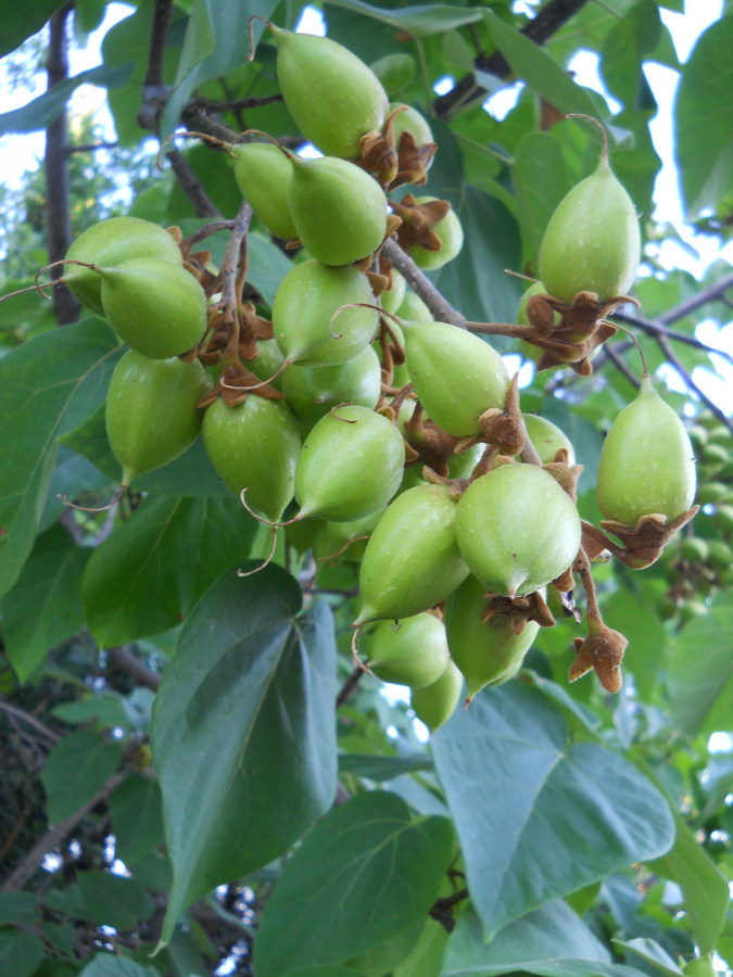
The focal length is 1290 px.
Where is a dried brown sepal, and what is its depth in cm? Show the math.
Position in the image: (570, 329)
Edge pixels: (531, 343), (637, 304)
Apparent size = sqrt((637 - 531)**2 + (343 - 304)**2) = 113 px
Physical size ~ 2.9 cm
Depth = focal length * physical size / apparent size = 1290 * 2.9 / 113 = 33.1 cm
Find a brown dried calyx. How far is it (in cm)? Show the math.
Position in the image: (597, 638)
Edge pixels: (581, 546), (607, 690)
Apparent size = sqrt((607 - 581)**2 + (690 - 546)**2) = 146 px
Physical size ~ 3.5 cm
Depth = focal length * physical size / apparent size = 1290 * 3.5 / 146 = 30.9 cm
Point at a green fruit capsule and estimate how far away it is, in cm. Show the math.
Position in the image: (646, 462)
Edge pixels: (634, 524), (648, 378)
Apparent size = sqrt((648 - 634)**2 + (524 - 378)**2) = 147 px
Physical size ~ 3.4 cm
Depth = focal length * physical size / apparent size = 1290 * 3.4 / 147 = 29.8 cm
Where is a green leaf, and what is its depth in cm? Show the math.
Position in the image: (242, 731)
Edge pixels: (167, 939), (275, 568)
Apparent size = sqrt((275 - 167)**2 + (939 - 568)**2) = 386 px
Physical size ~ 11.8 cm
Depth = focal length * physical size / apparent size = 1290 * 11.8 / 386 = 39.4 cm
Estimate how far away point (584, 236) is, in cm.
31.9
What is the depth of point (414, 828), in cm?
50.2
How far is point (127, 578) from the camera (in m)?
0.467
